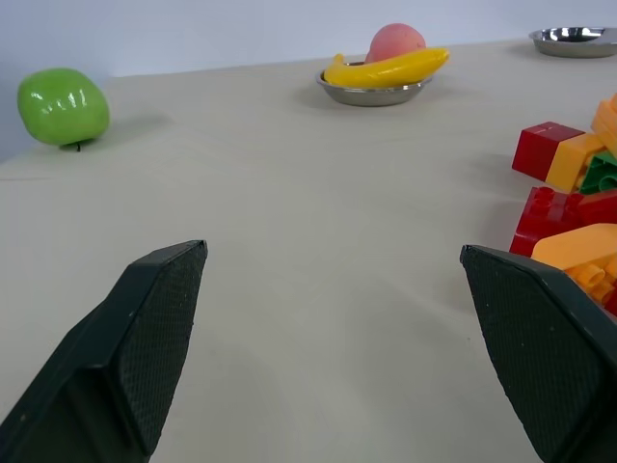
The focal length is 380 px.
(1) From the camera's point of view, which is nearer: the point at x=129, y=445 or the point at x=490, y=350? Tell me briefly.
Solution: the point at x=129, y=445
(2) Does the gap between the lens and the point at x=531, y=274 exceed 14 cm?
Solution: nope
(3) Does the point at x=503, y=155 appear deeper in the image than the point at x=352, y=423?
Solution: yep
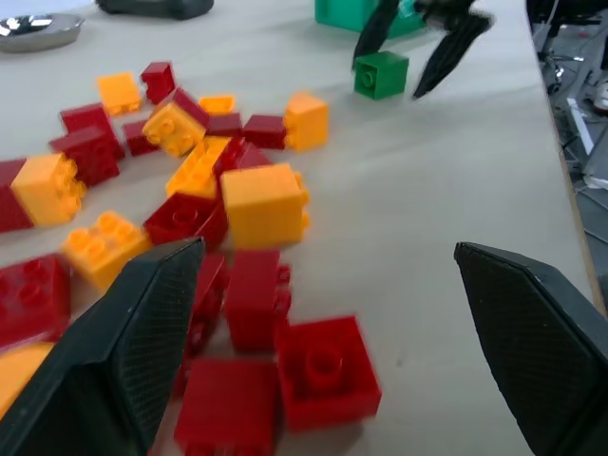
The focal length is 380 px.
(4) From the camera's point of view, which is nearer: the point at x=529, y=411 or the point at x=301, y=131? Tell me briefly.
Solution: the point at x=529, y=411
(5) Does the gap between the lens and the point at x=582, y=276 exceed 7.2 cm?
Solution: yep
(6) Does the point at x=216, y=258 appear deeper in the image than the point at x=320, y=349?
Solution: yep
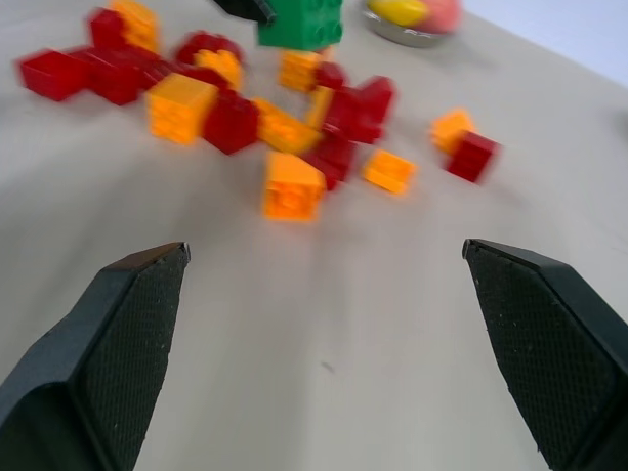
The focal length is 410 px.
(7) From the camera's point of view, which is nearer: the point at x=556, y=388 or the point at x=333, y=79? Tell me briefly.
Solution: the point at x=556, y=388
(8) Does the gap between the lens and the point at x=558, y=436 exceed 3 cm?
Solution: yep
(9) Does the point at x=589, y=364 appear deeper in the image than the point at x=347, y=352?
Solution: nope
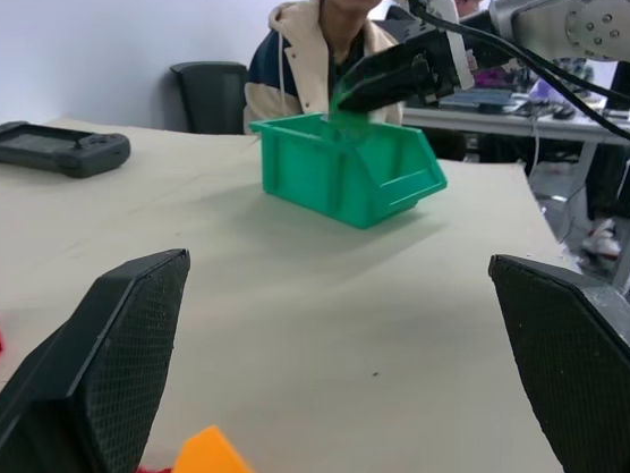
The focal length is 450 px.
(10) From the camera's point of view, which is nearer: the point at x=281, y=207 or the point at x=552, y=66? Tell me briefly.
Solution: the point at x=552, y=66
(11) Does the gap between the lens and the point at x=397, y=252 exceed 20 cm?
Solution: yep
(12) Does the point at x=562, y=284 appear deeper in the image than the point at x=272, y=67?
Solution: nope
